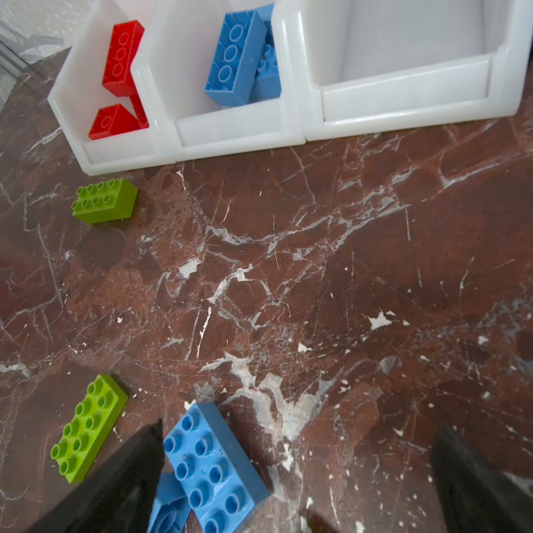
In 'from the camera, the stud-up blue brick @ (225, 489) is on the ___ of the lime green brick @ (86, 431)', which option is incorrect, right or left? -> left
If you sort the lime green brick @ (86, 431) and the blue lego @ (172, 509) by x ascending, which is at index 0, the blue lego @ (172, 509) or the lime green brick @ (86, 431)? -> the lime green brick
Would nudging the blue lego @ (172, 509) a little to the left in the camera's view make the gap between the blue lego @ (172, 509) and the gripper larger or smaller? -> larger
